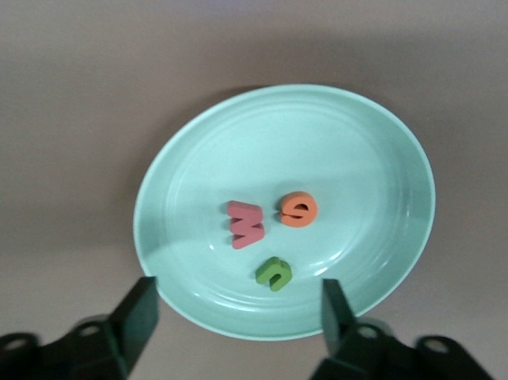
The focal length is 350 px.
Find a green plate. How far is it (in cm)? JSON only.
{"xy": [353, 156], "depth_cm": 23.3}
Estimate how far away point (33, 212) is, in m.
0.230
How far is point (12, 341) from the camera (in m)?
0.102
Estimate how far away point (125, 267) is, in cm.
25.7
